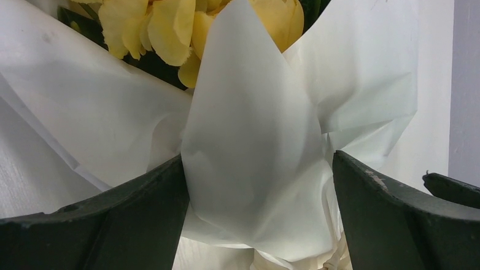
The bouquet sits 5.9 cm from the gripper's fingertips.
